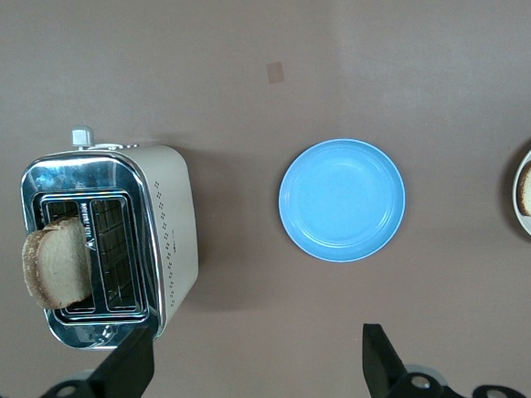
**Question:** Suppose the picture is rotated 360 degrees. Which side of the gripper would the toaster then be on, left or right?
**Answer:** Left.

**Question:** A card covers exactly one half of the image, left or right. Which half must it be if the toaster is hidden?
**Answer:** Left.

